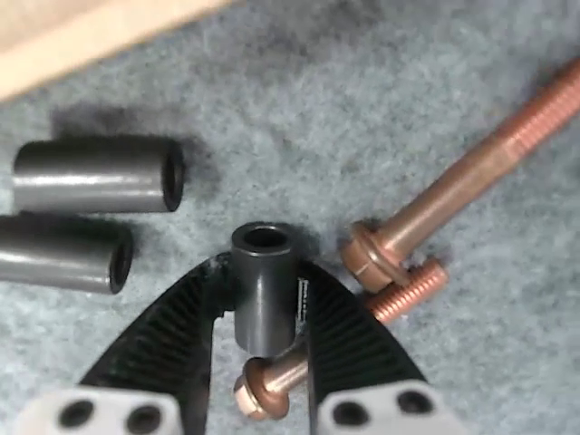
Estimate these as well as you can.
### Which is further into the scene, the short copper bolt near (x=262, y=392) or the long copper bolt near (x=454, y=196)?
short copper bolt

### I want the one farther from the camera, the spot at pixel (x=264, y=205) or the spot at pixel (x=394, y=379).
spot at pixel (x=264, y=205)

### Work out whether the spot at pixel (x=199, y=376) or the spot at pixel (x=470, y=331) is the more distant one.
spot at pixel (x=470, y=331)

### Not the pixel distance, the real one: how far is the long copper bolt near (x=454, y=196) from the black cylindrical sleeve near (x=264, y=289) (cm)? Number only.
4.9

